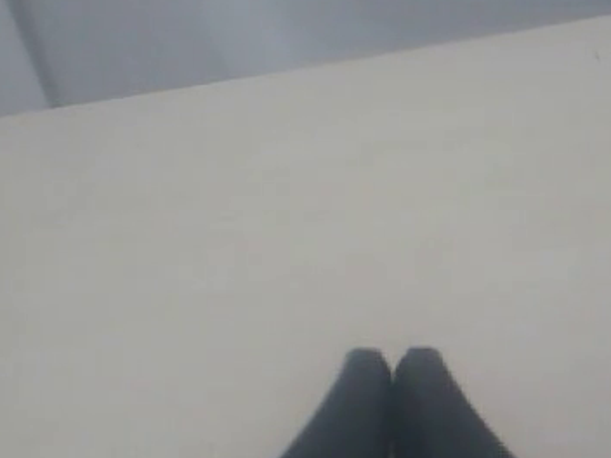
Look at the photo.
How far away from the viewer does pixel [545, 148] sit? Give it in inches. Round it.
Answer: 20 in.
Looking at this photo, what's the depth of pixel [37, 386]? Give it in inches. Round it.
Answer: 17 in.
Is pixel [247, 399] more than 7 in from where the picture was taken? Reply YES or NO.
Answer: YES.
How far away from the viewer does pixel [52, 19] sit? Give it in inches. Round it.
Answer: 32 in.
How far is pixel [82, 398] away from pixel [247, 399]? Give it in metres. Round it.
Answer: 0.08 m.
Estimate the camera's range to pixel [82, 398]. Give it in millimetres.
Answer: 410 mm.
